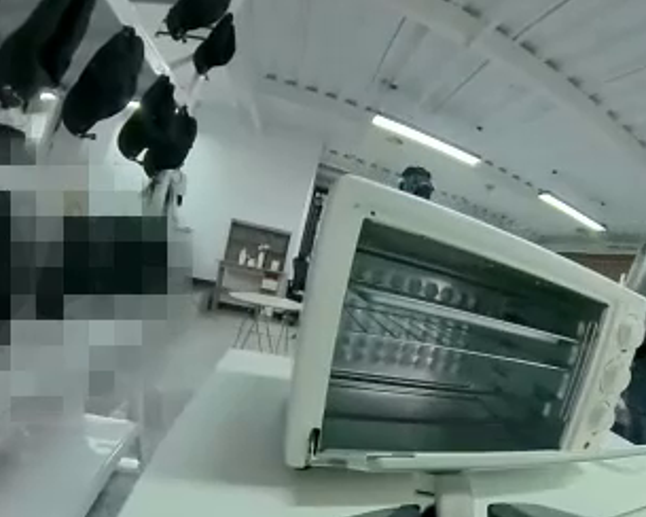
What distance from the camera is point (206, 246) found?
4.846m

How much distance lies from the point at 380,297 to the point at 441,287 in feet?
0.208

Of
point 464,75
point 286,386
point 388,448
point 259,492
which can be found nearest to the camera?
point 259,492

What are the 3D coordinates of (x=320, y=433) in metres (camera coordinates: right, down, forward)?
(-0.010, 0.153, 0.267)

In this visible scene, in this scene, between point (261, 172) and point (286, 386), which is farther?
point (261, 172)

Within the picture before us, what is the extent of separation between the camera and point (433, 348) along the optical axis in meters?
0.316

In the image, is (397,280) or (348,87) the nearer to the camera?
(397,280)

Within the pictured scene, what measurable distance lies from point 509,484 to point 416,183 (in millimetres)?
1794

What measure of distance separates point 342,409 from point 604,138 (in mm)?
3123

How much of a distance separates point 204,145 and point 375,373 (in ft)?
16.897

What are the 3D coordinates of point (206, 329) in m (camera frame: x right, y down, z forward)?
(-1.333, 0.738, 3.743)

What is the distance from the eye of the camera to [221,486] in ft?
0.822

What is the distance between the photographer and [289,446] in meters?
0.266

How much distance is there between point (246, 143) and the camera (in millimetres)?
4896

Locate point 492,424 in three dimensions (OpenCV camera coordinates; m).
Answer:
(0.202, 0.206, 0.322)

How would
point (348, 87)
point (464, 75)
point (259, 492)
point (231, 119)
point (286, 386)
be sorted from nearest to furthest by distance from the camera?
1. point (259, 492)
2. point (286, 386)
3. point (464, 75)
4. point (348, 87)
5. point (231, 119)

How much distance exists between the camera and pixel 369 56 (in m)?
2.968

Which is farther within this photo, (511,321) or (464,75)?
(464,75)

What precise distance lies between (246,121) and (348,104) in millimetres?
1610

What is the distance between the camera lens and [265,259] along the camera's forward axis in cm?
487.6

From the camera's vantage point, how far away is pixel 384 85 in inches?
133.27

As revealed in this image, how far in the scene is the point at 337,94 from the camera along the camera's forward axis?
3.916 m

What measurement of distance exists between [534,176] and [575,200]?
2.475 ft
